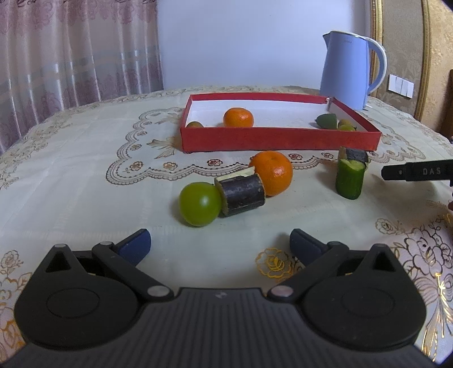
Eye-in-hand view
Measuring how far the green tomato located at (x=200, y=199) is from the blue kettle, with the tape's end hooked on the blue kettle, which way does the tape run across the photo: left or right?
Left.
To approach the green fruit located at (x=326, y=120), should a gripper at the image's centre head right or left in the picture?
Right.
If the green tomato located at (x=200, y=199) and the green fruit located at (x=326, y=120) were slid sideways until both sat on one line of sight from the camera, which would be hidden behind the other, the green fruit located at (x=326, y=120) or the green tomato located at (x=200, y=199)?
The green fruit.
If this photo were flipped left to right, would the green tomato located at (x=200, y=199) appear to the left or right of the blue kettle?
Right.
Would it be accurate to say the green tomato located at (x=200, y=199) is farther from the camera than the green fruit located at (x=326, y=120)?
No.
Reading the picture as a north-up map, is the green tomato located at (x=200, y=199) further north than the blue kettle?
No.
